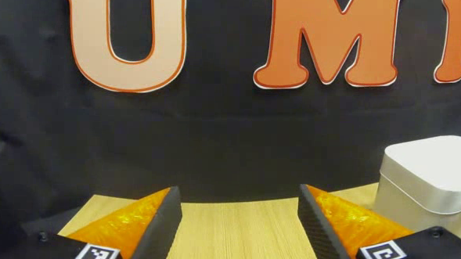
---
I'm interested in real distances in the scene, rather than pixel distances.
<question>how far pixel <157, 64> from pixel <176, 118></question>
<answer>0.131 metres.</answer>
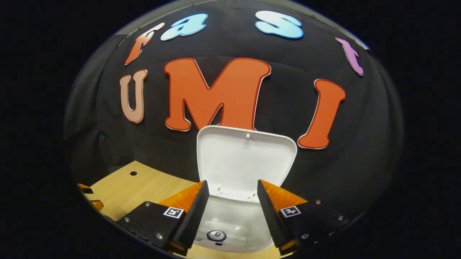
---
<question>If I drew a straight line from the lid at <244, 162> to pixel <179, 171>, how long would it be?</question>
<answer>0.514 metres.</answer>
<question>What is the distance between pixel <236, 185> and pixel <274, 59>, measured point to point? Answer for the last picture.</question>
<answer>0.408 metres.</answer>
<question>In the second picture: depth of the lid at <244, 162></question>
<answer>0.212 metres.</answer>
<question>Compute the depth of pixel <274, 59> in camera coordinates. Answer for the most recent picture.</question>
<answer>0.257 metres.</answer>
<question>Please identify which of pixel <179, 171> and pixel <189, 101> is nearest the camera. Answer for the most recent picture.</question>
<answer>Pixel <189, 101>.</answer>
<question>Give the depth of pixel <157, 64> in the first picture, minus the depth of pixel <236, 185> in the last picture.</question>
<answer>0.213 metres.</answer>
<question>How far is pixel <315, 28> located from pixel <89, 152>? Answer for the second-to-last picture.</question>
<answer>0.601 metres.</answer>
